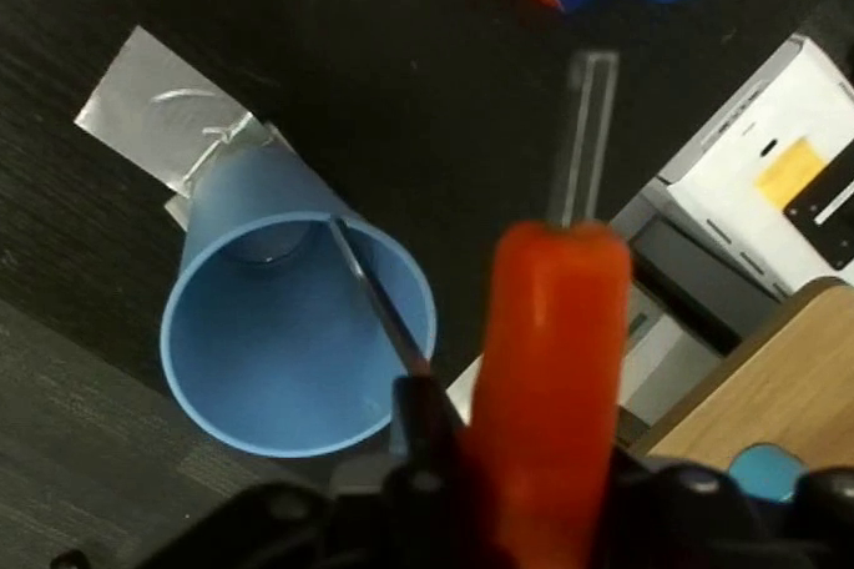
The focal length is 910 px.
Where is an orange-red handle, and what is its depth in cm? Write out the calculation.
Pixel: (544, 418)
Edge pixels: (472, 418), (612, 442)
Apparent size = sqrt((612 - 472)^2 + (442 - 418)^2) = 142 px
Physical size: about 2.1 cm
Depth = focal length * physical size / apparent size = 910 * 2.1 / 142 = 13.5 cm
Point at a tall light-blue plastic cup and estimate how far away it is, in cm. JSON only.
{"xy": [283, 368], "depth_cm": 36.3}
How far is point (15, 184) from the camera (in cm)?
38.9
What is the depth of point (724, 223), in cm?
109.6
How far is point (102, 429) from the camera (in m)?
1.55
